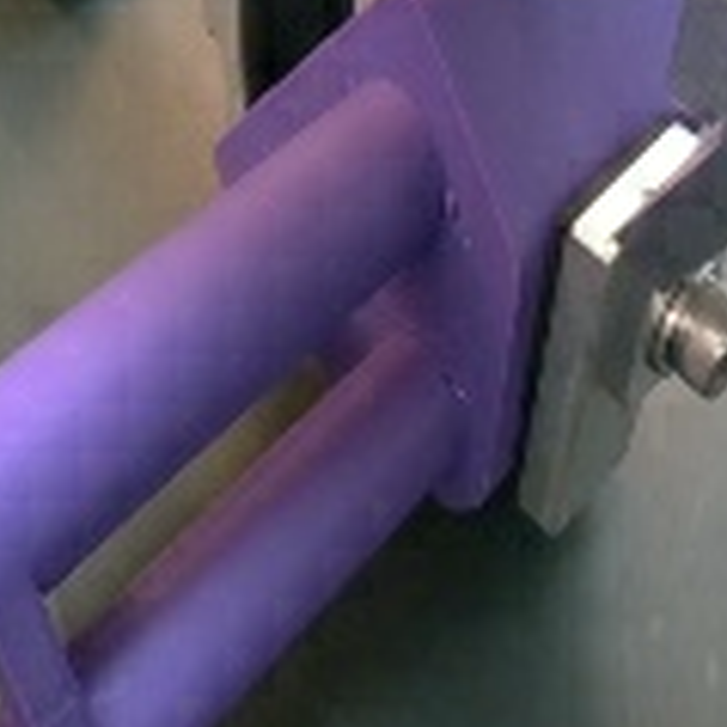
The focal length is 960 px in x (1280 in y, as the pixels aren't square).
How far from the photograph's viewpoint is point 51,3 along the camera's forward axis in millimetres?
211

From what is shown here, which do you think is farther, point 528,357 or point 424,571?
point 424,571

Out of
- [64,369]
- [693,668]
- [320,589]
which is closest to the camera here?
[64,369]

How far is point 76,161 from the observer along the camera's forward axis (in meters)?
0.188

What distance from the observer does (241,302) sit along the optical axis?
0.330ft

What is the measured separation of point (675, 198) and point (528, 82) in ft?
0.067

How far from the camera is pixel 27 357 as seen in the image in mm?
94

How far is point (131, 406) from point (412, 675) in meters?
0.062

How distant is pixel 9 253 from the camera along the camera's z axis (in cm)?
17.7

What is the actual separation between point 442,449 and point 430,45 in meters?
0.039

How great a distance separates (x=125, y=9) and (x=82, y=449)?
0.446ft

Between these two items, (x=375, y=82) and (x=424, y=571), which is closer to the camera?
(x=375, y=82)

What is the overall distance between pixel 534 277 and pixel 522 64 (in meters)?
0.019

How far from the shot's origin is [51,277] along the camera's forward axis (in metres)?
0.174

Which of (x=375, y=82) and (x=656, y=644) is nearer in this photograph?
(x=375, y=82)

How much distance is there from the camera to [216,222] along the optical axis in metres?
0.104

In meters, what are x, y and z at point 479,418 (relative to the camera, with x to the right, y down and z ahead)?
(0.015, 0.006, 0.126)

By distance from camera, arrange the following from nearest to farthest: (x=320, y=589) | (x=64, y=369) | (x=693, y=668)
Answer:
1. (x=64, y=369)
2. (x=320, y=589)
3. (x=693, y=668)

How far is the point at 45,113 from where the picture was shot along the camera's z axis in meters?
0.195

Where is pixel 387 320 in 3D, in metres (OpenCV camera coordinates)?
(0.003, -0.004, 0.135)

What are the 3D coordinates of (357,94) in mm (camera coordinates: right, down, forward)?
(-1, -24, 118)

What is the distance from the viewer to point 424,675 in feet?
0.453

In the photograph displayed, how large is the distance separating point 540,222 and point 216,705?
5.6 centimetres
